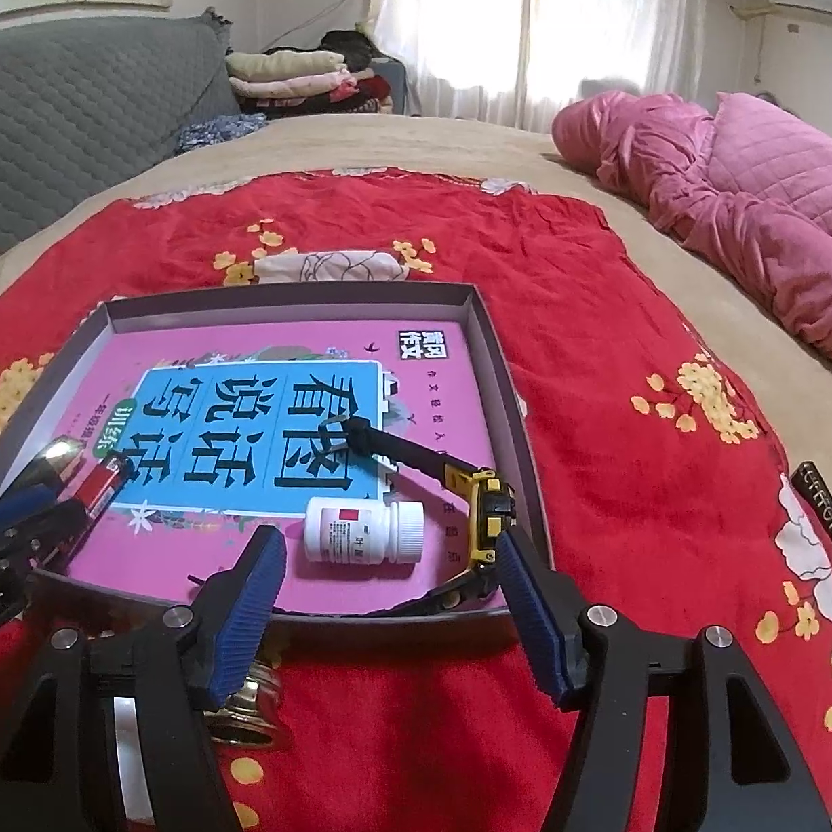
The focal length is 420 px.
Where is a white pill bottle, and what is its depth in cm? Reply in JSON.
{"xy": [365, 533], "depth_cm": 15.5}
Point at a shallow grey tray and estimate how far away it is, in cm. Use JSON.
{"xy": [498, 353], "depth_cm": 23.0}
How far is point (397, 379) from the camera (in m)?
0.255
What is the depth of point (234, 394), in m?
0.242
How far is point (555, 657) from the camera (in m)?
0.068
